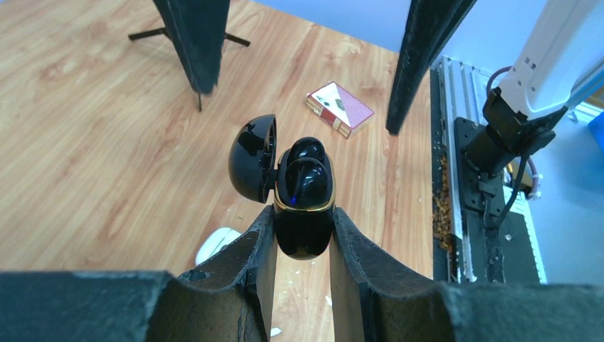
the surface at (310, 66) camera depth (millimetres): 582
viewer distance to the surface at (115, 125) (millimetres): 413
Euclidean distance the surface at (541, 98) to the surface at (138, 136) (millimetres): 489
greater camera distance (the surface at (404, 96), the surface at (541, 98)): surface at (541, 98)
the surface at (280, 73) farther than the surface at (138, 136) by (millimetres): 140
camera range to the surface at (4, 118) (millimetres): 384
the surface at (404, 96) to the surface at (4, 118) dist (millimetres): 471
